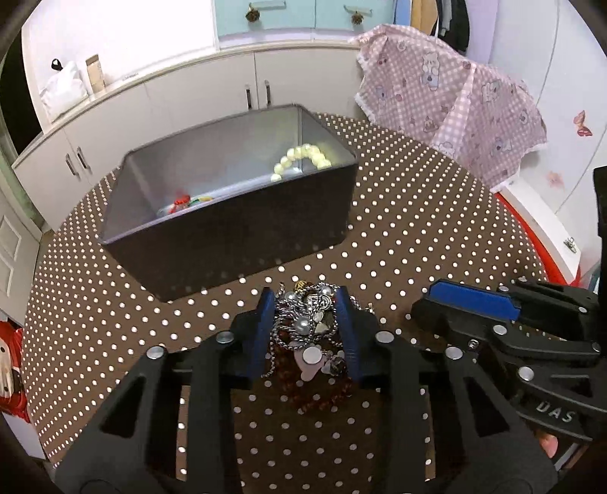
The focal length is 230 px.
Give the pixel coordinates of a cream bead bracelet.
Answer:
[301, 153]

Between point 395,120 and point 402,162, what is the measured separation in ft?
2.14

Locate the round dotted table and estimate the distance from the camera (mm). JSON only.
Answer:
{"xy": [436, 235], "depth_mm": 169}

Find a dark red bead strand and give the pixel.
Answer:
[323, 388]

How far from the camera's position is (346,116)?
2.886ft

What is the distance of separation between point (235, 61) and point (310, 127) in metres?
0.68

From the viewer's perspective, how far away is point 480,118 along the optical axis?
50.4 centimetres

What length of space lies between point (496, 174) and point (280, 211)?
104.9 cm

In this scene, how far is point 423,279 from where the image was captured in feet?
0.48

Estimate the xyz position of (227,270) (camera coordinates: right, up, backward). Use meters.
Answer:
(-0.046, -0.021, -0.134)

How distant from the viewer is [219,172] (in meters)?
0.18

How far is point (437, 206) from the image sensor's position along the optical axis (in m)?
0.19

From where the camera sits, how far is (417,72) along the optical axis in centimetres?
56.0

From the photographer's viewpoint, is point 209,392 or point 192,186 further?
point 192,186

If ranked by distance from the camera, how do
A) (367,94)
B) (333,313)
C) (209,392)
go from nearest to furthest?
(209,392) < (333,313) < (367,94)

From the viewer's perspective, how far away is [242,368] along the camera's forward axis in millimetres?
65

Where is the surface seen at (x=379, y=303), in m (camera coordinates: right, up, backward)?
(0.046, -0.042, -0.136)

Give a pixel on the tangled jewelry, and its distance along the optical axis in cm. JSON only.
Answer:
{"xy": [307, 319], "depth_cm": 12.0}

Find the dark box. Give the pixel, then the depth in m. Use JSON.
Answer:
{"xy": [228, 212], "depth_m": 0.102}

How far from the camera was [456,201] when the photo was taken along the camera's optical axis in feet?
0.63

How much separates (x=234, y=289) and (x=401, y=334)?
0.11 meters

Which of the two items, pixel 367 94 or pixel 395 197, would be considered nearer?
pixel 395 197
